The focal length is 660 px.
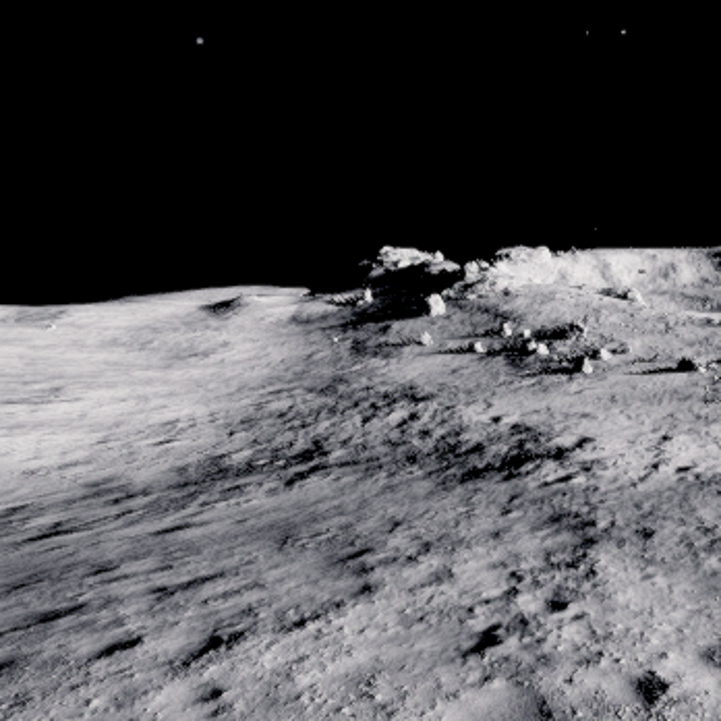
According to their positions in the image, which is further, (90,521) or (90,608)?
(90,521)

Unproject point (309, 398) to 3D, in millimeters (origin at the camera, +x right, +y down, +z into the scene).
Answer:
(-2830, 2217, 45117)

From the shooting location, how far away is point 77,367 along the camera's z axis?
65298 millimetres

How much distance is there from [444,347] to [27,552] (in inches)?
2150

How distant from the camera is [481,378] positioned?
155ft

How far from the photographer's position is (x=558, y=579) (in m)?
9.76

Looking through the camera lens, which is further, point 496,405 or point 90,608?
point 496,405

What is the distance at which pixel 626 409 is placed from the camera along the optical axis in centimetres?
2999

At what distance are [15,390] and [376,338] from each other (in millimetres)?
36344

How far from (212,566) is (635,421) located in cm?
1978

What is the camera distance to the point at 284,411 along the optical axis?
1601 inches

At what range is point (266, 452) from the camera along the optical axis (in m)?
28.9

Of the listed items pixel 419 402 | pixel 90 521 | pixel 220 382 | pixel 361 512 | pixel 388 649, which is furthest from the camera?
pixel 220 382

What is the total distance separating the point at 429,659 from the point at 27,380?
54.4 metres

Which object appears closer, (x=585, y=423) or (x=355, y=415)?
(x=585, y=423)

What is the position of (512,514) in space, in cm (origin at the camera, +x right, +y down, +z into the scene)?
(321, 310, 1390)

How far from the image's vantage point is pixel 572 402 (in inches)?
1308

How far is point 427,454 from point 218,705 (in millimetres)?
17481

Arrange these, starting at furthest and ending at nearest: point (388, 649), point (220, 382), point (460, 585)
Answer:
point (220, 382) > point (460, 585) > point (388, 649)

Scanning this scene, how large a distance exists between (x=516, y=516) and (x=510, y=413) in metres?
19.0

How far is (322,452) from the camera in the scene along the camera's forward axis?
2739 centimetres

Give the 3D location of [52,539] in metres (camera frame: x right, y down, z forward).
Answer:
(-6.26, 3.60, 16.39)

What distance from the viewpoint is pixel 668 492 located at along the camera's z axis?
14651 mm
